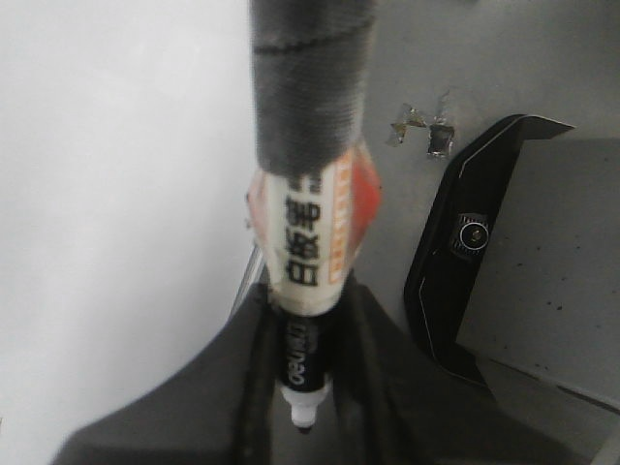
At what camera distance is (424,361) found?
0.265ft

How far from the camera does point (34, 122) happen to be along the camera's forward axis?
0.247 m

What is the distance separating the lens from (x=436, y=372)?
7.7cm

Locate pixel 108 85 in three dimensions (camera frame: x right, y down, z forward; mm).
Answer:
(-113, -71, 268)

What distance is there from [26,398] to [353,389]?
270 millimetres

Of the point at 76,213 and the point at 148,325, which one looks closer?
the point at 76,213

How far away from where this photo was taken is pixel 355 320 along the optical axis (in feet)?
0.307

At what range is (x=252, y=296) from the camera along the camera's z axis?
4.15 inches

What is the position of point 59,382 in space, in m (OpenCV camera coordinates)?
(-0.152, 0.103, 0.292)

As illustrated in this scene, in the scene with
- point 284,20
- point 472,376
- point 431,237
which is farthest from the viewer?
point 431,237

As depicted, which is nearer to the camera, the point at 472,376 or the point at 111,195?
the point at 111,195

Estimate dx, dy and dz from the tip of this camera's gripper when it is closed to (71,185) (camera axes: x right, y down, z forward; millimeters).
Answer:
(-133, -48, 153)

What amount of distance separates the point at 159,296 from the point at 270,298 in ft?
0.829

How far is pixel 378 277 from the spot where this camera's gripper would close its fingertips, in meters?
0.826

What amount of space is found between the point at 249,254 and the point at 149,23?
0.182 m

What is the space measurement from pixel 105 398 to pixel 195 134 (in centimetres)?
18.5

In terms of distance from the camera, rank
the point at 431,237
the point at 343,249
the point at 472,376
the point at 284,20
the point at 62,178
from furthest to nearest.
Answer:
the point at 431,237, the point at 472,376, the point at 62,178, the point at 343,249, the point at 284,20

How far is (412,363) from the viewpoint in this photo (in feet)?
0.257

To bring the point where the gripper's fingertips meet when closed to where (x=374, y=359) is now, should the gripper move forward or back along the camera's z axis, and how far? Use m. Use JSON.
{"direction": "back", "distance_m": 0.037}

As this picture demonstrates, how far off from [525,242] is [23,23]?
64.6 centimetres

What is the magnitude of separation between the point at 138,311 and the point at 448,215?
2.125 ft

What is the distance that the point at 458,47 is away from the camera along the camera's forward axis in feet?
3.087

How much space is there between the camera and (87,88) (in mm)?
261

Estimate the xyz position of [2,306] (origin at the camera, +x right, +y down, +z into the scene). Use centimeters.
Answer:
(-16.5, 5.0, 25.8)

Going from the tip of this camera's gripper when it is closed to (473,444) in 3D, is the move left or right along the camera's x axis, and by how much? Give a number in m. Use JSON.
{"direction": "right", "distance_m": 0.019}

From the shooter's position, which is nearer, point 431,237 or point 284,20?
point 284,20

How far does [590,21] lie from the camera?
3.038ft
